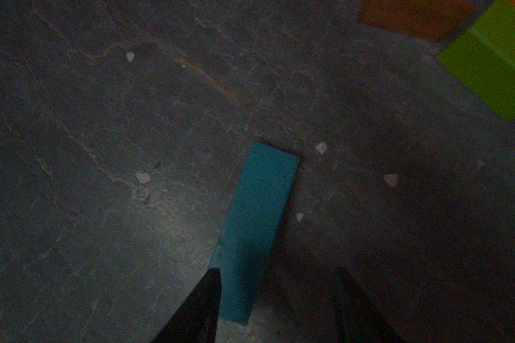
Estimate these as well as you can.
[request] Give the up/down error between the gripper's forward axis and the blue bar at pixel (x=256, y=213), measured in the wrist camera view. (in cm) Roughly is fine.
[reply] up 1
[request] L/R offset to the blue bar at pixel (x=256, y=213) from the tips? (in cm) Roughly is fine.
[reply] left 1
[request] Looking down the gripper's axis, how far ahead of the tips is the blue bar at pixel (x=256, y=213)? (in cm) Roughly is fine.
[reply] 3
